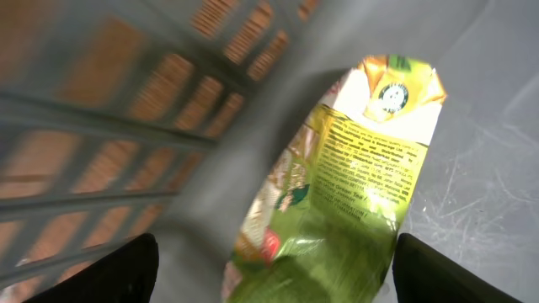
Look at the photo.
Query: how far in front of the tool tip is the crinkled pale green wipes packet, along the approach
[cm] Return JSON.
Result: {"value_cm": 0.6}
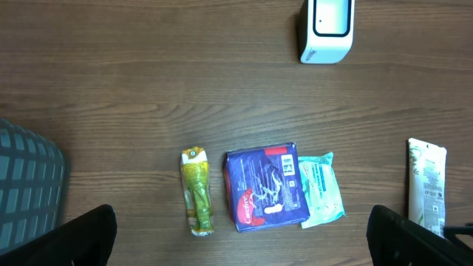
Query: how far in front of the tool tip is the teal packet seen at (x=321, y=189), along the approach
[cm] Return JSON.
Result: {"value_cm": 26.0}
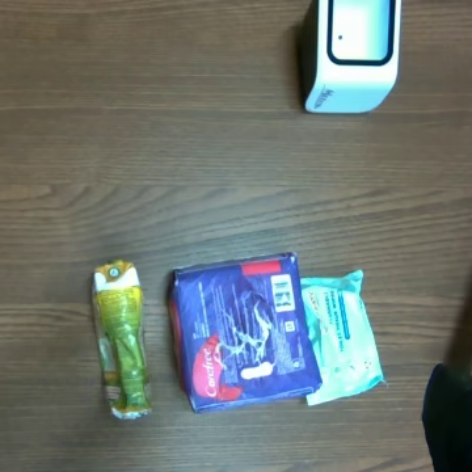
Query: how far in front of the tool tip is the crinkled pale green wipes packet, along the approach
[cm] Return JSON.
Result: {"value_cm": 26.3}
